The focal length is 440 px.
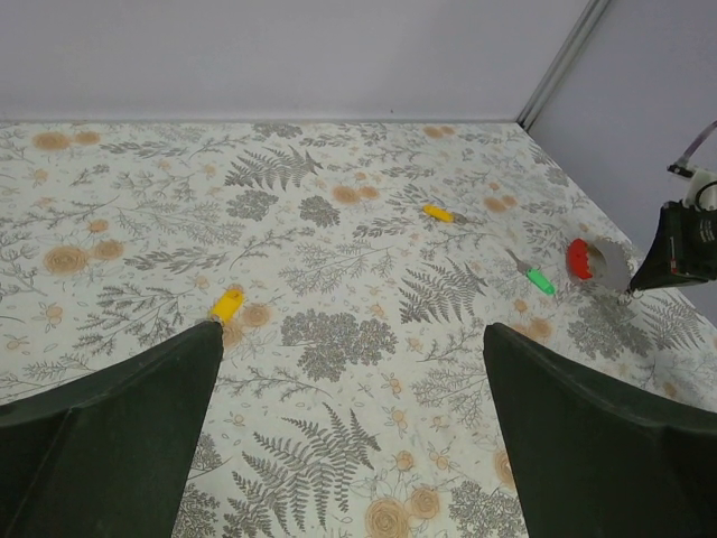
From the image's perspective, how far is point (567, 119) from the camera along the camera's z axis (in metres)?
0.91

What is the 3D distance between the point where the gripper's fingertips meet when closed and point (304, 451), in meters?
0.28

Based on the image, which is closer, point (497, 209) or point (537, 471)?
point (537, 471)

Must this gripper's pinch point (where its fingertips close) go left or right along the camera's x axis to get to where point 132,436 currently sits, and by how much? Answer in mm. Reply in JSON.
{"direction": "left", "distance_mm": 45}

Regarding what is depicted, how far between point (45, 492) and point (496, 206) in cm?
73.1

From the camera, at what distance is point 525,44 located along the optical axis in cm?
83.0

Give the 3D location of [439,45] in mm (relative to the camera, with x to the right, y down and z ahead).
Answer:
(136, -399, 752)

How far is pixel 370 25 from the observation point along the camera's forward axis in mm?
670

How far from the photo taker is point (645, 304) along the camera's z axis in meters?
0.67

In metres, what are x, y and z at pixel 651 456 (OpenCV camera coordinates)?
(0.044, 0.028, 0.065)

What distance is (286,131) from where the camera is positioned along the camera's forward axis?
69.7 centimetres

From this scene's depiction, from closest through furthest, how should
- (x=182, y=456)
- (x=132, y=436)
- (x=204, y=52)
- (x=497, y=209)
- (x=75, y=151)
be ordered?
(x=132, y=436)
(x=182, y=456)
(x=75, y=151)
(x=204, y=52)
(x=497, y=209)

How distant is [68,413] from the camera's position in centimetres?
7.3

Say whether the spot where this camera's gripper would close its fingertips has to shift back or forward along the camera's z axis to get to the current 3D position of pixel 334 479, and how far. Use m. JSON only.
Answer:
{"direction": "forward", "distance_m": 0.235}

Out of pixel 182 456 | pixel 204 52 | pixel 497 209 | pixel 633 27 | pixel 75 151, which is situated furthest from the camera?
pixel 633 27

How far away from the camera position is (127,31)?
54.3 centimetres

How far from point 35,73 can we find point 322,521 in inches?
24.26

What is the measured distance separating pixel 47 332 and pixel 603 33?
1000 millimetres

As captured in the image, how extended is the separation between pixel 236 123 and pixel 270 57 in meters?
0.11

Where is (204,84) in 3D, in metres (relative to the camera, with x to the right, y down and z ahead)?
(-0.231, -0.281, 0.638)

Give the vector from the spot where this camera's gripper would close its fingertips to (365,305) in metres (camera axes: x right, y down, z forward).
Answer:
(0.009, 0.017, 0.370)

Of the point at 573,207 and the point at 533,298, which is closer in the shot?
the point at 533,298

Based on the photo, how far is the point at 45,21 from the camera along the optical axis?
1.650ft

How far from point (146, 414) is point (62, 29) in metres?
0.61

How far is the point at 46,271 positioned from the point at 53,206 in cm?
9.4

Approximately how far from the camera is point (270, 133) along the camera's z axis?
68.1 cm
